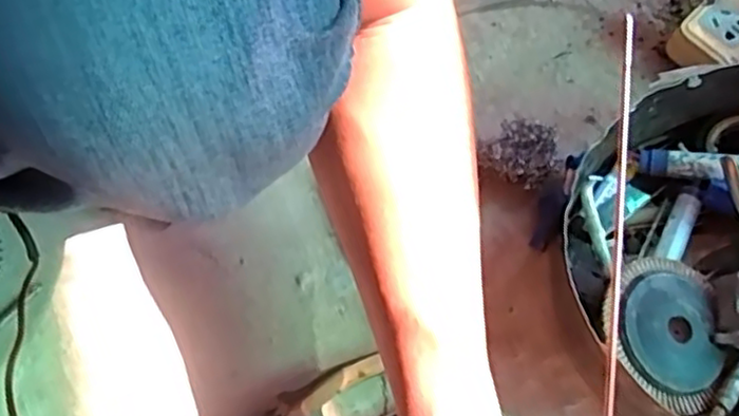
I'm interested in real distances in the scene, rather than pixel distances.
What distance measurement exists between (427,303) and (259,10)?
0.591 feet

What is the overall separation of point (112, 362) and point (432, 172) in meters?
0.285

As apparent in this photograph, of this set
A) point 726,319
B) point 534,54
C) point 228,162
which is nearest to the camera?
point 228,162

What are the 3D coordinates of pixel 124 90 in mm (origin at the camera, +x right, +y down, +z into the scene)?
(-64, -31, 197)

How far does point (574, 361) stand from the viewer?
0.465 metres

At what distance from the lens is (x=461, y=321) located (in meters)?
0.355

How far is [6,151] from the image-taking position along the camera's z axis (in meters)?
0.218

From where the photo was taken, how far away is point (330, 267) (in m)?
0.525

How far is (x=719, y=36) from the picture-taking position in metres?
0.521

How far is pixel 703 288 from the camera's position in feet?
1.435

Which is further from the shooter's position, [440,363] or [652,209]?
[652,209]

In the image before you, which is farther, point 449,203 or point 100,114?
point 449,203

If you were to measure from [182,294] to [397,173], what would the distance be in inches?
9.70

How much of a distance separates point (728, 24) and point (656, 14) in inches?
2.83

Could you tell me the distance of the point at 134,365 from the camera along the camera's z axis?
0.515 meters

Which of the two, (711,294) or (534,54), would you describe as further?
(534,54)

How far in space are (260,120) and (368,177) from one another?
14.2 cm

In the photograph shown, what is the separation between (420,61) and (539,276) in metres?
0.204

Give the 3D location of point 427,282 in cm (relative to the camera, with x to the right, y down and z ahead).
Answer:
(2.8, 3.6, 35.2)

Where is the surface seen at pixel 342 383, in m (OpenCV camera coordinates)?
(-0.016, 0.113, 0.472)

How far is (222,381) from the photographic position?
0.502 m

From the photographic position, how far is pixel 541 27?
59.3 cm

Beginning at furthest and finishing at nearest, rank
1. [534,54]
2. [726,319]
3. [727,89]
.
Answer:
[534,54] → [727,89] → [726,319]
